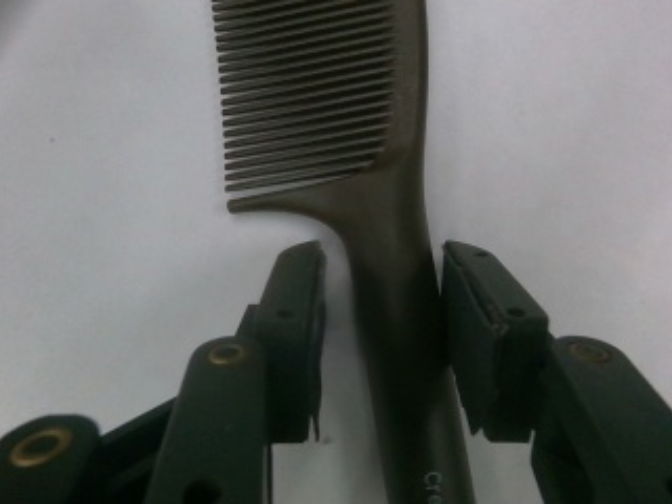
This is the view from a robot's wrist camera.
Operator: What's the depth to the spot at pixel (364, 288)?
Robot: I'd estimate 97 millimetres.
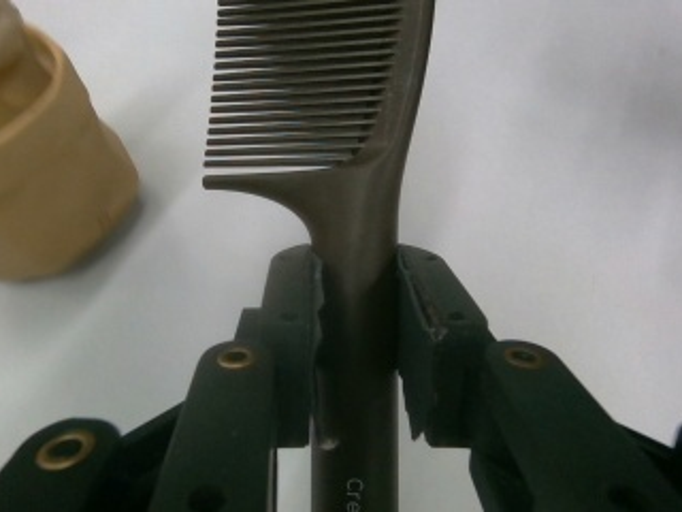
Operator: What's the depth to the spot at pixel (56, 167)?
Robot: I'd estimate 156 millimetres.
